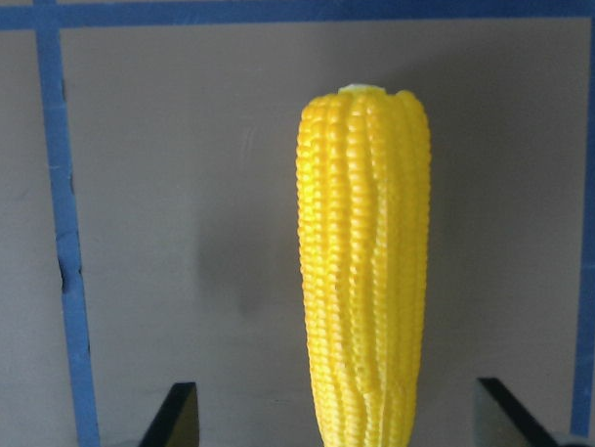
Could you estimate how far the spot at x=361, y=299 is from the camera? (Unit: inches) Its depth is about 6.6 in.
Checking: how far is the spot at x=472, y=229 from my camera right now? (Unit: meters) I'd say 0.208 m.
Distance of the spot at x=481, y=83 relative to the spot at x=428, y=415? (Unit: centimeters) 15.8 cm
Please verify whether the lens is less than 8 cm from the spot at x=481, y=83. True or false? false
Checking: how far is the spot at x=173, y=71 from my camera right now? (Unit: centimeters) 19.2 cm, roughly.
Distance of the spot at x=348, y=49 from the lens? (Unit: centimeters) The spot at x=348, y=49 sits about 19.4 cm away.
